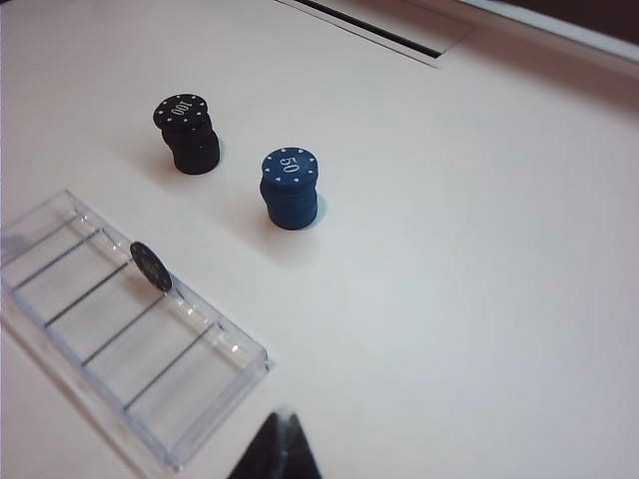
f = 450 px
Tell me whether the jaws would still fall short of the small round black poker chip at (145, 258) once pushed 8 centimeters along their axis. yep
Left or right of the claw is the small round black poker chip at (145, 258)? left
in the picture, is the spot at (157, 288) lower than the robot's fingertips nope
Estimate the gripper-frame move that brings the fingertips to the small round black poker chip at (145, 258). left 11.3 centimeters, down 8.7 centimeters, forward 18.4 centimeters
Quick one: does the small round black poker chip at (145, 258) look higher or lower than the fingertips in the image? higher
